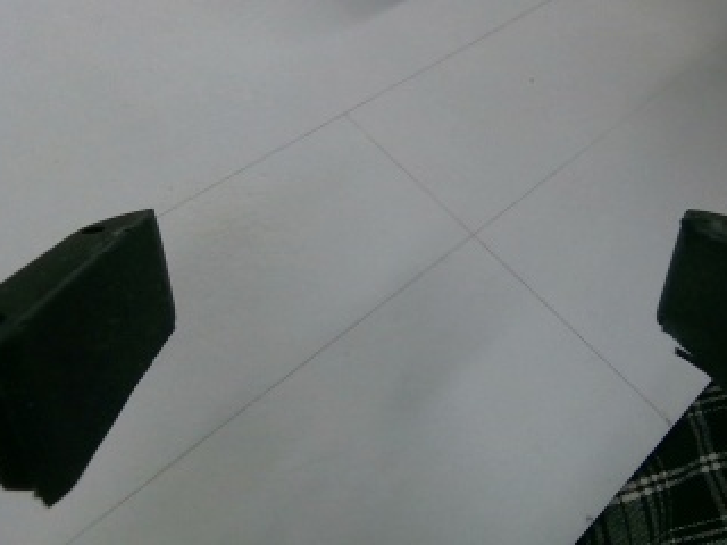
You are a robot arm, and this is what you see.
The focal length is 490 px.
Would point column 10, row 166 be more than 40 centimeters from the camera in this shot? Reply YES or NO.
NO.
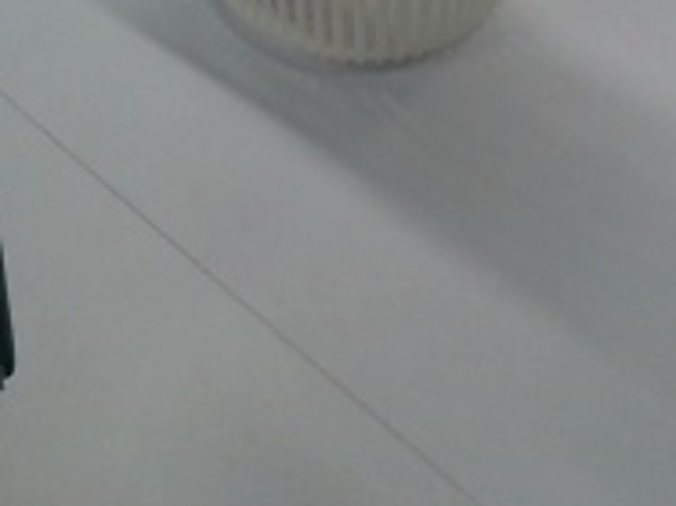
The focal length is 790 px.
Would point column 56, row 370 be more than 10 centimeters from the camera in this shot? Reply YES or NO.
YES.
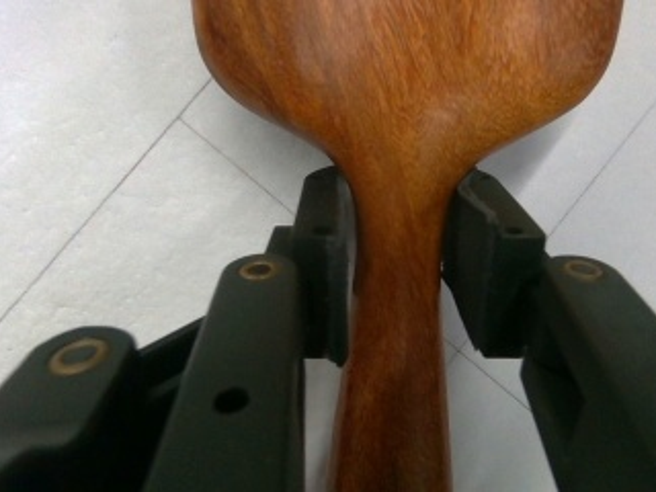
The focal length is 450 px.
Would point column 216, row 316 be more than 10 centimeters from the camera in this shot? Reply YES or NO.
NO.
